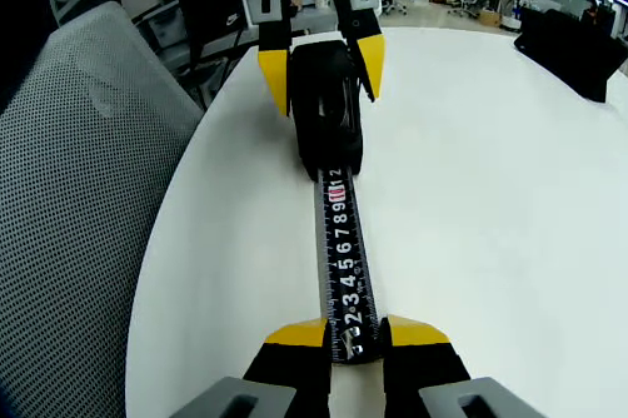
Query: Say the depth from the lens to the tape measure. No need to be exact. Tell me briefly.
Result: I'd estimate 12 cm.
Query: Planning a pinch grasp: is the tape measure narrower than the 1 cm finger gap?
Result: nope
